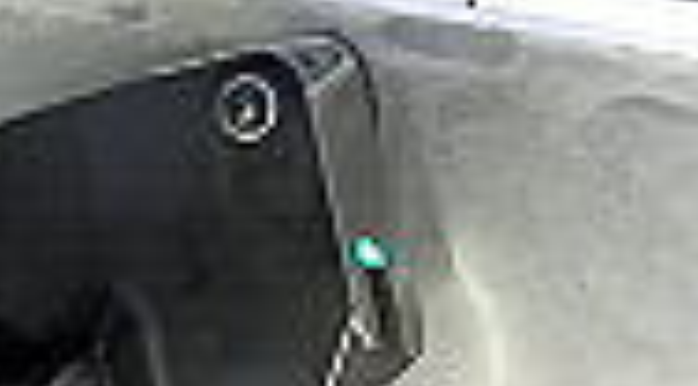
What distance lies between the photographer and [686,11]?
29.07 inches

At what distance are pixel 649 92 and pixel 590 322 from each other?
0.28m

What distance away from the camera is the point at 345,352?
21.02 inches

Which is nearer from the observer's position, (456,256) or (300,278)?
(300,278)

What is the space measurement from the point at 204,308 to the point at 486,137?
41.1 centimetres

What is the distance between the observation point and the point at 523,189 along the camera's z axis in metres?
0.75

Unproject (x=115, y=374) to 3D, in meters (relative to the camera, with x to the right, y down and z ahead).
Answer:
(-0.194, 0.152, 0.562)

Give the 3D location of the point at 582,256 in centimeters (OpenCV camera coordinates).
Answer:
(26.1, 7.1, 73.7)

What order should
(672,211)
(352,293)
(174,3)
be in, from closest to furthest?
(352,293), (672,211), (174,3)

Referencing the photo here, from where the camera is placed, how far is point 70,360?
548mm

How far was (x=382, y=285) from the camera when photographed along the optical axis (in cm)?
57.5

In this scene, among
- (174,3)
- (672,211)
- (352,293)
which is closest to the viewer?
(352,293)

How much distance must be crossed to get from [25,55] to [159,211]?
0.54m

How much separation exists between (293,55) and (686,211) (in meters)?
0.46

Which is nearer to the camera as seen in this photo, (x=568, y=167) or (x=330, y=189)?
(x=330, y=189)

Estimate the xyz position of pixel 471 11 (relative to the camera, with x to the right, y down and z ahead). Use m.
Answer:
(0.147, -0.218, 0.805)

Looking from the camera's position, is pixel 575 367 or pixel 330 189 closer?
pixel 330 189

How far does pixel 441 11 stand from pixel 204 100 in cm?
35.7

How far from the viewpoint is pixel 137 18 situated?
3.060 ft

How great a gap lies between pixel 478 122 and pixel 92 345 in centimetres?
49.2

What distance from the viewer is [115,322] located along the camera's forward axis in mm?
579

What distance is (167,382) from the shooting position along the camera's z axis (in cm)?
56.9

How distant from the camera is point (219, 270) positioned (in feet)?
1.86
